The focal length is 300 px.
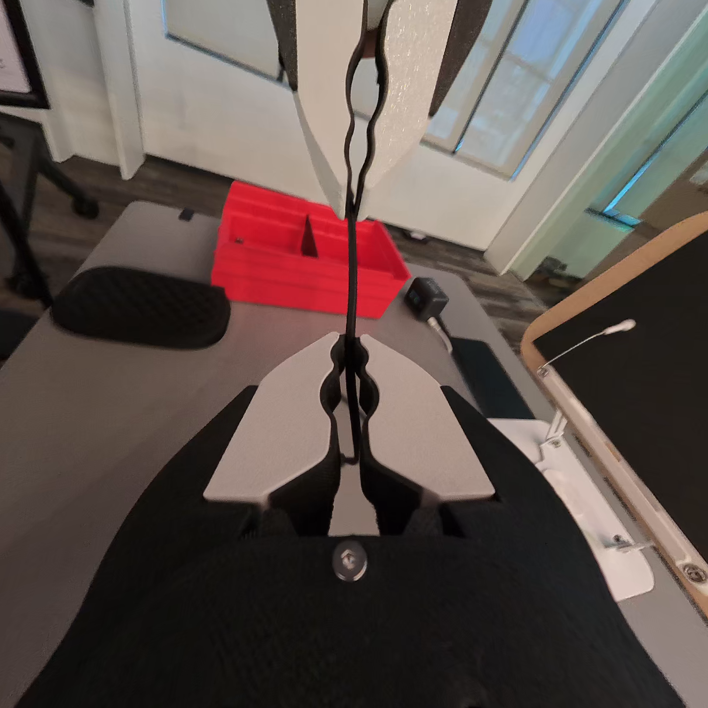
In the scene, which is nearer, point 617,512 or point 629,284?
point 629,284

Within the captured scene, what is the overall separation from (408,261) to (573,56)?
2.012 metres

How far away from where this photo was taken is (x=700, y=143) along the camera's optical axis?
3.045 metres

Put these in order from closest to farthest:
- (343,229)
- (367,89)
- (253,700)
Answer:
(253,700)
(343,229)
(367,89)

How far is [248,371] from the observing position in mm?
379

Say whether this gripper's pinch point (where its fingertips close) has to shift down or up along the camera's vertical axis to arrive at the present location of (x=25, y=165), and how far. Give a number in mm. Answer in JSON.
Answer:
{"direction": "up", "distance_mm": 656}

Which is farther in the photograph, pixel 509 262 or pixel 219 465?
pixel 509 262

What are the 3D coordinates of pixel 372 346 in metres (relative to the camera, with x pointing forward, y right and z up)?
(0.117, 0.007, 0.003)

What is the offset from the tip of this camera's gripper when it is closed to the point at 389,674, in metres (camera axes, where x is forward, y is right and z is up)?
(-0.106, 0.006, -0.049)

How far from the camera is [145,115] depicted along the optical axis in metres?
2.072

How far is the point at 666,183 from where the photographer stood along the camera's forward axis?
330.5 centimetres

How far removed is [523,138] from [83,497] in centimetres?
369.0

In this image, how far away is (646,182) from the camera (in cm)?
325.7

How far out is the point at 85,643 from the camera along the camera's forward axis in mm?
45

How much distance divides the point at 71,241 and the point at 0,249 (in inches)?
15.63

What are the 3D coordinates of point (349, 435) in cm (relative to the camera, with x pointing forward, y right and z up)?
(36.4, -0.5, -10.0)

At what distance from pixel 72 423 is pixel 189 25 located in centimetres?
275.7

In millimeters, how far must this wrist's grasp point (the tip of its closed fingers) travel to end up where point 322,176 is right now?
84

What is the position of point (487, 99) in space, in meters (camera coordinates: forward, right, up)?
(2.451, 1.100, 2.104)

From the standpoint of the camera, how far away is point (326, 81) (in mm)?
126

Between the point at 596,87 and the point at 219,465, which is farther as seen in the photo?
the point at 596,87

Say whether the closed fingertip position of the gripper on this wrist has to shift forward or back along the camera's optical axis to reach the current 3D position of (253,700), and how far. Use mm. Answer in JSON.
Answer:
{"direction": "back", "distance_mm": 108}

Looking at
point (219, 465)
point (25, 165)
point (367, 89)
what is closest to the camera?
point (219, 465)

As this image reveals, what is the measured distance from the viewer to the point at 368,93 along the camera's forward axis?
89.95 inches

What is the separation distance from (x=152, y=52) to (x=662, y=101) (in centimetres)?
370.6

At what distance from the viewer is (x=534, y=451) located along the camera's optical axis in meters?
0.445

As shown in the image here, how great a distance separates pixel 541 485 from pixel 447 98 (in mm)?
3209
